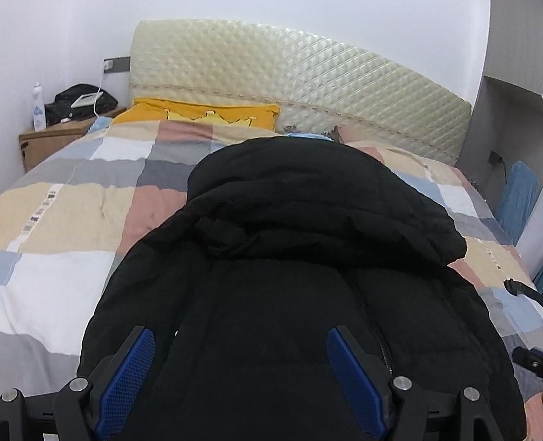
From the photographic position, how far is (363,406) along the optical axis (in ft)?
0.225

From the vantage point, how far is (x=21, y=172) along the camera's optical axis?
0.809 metres

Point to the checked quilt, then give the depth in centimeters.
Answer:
(42,231), 34.0 centimeters

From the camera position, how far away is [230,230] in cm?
33.4

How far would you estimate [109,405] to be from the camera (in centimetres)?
5.4

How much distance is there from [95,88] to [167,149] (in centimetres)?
87.5

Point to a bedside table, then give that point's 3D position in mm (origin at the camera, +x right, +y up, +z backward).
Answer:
(50, 140), at (-903, 381, -801)

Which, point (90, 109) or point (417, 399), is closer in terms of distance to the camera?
point (417, 399)

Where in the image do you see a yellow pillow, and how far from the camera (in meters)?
(201, 115), 0.911 meters

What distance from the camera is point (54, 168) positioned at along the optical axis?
1.767 ft

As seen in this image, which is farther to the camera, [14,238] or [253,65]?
[253,65]

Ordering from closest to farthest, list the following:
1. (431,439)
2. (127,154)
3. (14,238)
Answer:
(431,439) → (14,238) → (127,154)

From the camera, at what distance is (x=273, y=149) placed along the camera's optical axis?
37.5 centimetres

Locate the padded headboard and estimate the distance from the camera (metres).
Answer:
(289,79), 1.073 metres

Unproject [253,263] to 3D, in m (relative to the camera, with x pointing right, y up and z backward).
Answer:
(-0.023, -0.055, -0.338)

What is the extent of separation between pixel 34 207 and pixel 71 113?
81.4cm

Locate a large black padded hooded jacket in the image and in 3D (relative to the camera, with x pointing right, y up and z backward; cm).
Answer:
(289,283), at (2.1, -7.5, -31.1)

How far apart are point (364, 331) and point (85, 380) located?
0.262 m

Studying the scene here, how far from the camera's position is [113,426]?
0.053 meters

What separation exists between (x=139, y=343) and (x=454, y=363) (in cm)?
32.7

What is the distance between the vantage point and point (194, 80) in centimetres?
103.7

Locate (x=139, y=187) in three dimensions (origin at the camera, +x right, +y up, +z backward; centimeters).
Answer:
(-27.7, 7.7, -51.7)
